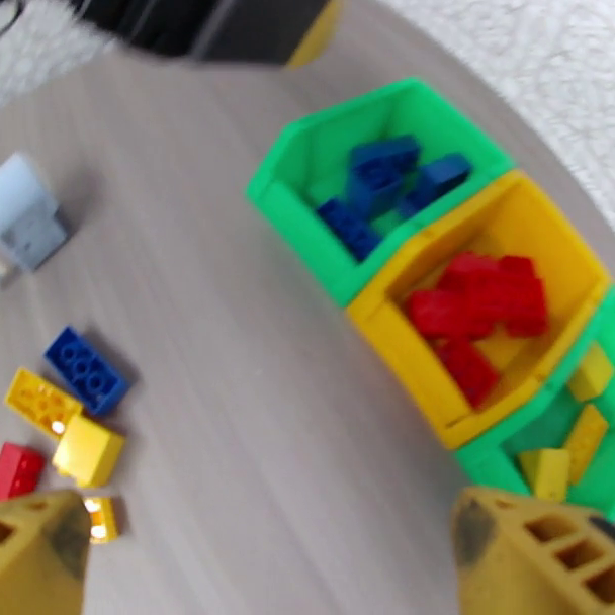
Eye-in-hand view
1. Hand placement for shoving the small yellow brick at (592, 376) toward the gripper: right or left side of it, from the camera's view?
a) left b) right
b
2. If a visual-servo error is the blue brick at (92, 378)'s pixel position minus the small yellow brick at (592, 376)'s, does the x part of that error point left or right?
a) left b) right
a
